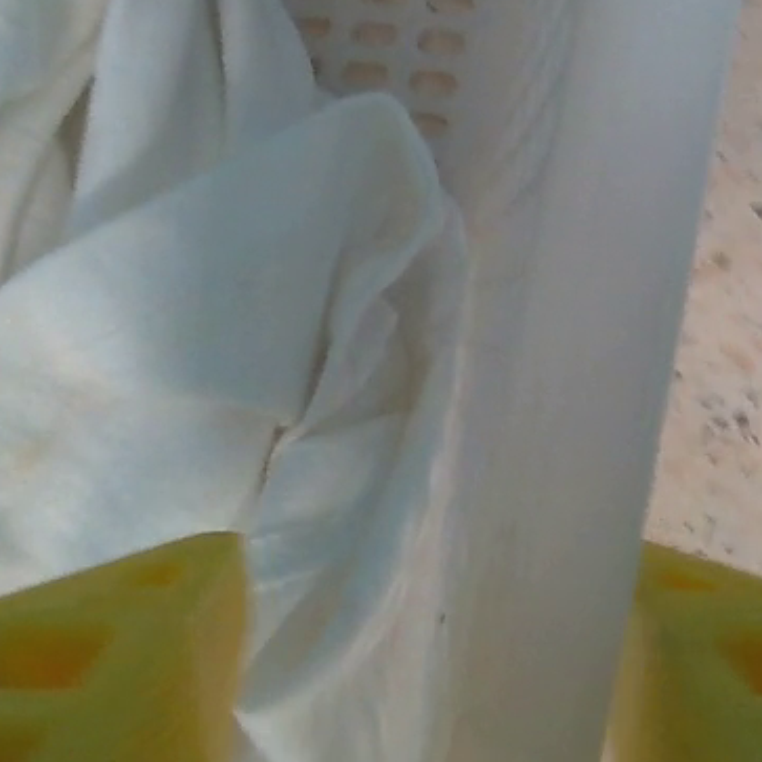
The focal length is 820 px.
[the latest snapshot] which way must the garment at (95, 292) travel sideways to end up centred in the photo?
Right
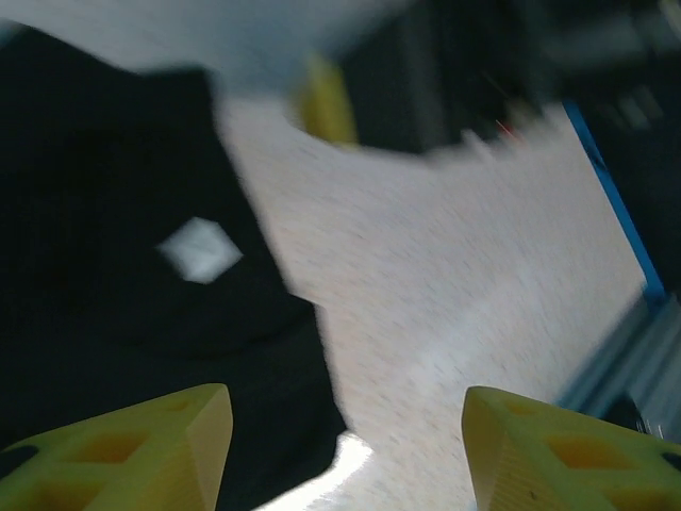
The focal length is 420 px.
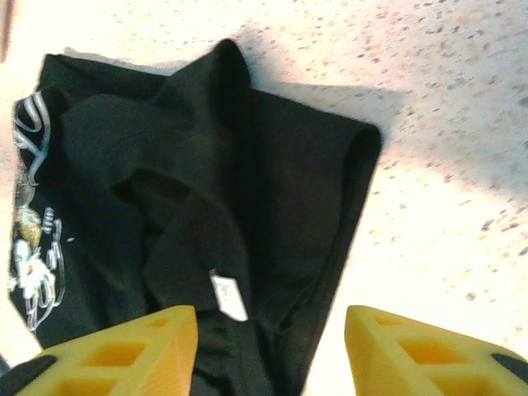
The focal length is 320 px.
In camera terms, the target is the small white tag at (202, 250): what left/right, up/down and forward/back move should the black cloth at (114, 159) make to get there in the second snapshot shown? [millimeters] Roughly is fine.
Right by 40mm; down by 48mm; forward by 21mm
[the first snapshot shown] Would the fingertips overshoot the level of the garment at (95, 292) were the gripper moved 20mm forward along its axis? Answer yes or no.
No
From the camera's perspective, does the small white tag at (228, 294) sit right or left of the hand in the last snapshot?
Left
